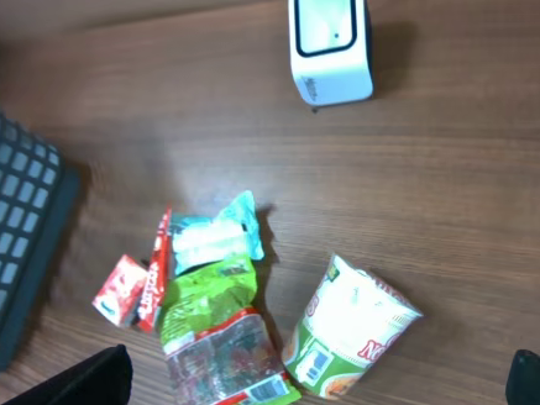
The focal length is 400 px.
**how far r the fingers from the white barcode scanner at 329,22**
431 mm

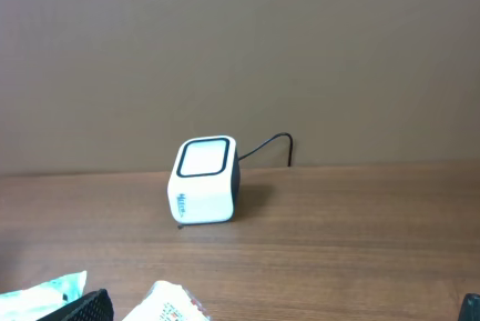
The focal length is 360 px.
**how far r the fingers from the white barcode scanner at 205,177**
413 mm

